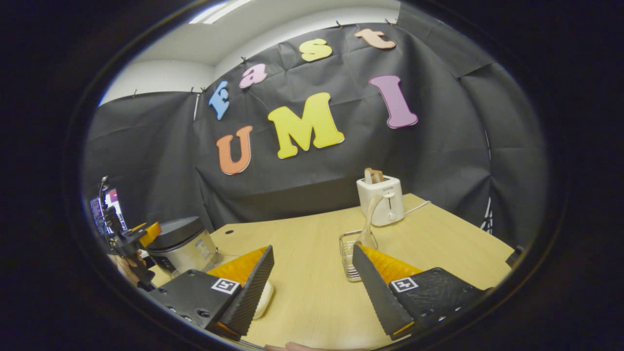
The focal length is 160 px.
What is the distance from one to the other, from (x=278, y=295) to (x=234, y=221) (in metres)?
0.88

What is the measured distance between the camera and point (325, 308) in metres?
0.21

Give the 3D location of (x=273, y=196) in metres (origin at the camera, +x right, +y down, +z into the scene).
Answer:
(-0.197, 0.037, 0.859)

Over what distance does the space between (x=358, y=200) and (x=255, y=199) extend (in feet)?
1.86

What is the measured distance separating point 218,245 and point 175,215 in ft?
1.74

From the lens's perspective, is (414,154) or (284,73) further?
(284,73)

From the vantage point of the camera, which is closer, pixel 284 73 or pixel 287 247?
pixel 287 247

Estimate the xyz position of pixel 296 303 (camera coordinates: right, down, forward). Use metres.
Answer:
(-0.027, 0.256, 0.243)

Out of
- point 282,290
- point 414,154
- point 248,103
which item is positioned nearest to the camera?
point 282,290

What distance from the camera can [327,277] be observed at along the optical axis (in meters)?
0.32

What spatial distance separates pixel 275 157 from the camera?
816mm

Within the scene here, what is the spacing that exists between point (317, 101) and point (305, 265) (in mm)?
782

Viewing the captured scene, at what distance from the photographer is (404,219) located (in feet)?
1.61

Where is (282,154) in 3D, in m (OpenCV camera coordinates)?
(-0.141, -0.209, 0.802)

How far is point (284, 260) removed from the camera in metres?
0.43

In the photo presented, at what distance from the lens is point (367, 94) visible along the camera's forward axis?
23.28 inches

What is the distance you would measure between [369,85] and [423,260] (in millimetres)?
804

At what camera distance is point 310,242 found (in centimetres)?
52.4

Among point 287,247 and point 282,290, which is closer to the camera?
point 282,290

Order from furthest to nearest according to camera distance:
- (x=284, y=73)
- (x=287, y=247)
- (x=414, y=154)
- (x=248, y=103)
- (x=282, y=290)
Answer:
(x=248, y=103)
(x=284, y=73)
(x=414, y=154)
(x=287, y=247)
(x=282, y=290)

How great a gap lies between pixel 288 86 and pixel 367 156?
24.01 inches

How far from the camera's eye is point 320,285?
0.29 m

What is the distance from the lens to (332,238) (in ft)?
1.69
